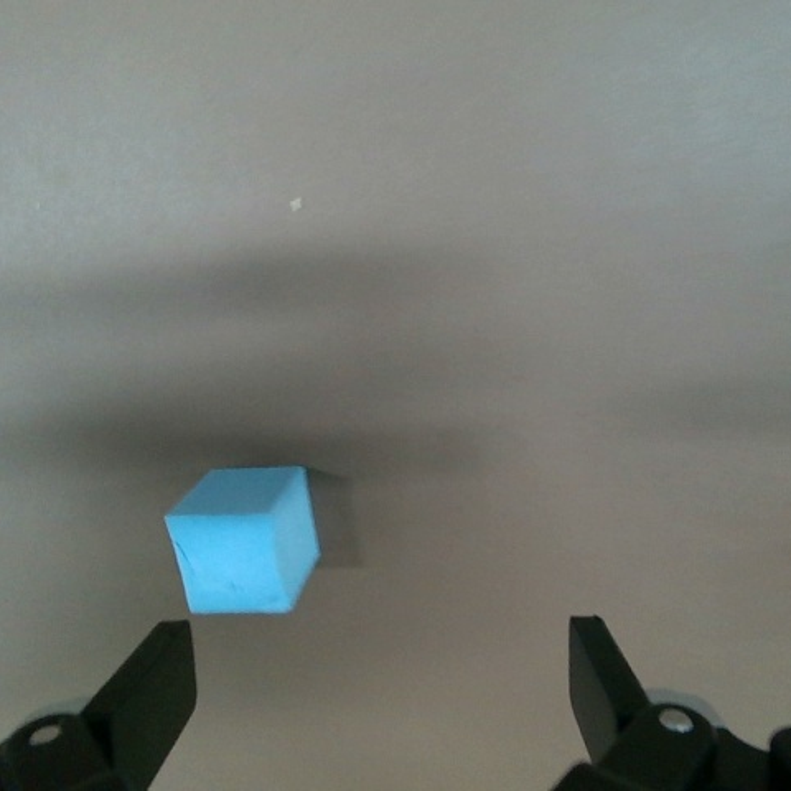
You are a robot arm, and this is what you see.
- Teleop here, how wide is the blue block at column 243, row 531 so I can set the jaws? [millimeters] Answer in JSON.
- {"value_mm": 83}
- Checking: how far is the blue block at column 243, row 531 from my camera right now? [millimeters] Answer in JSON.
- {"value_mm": 326}
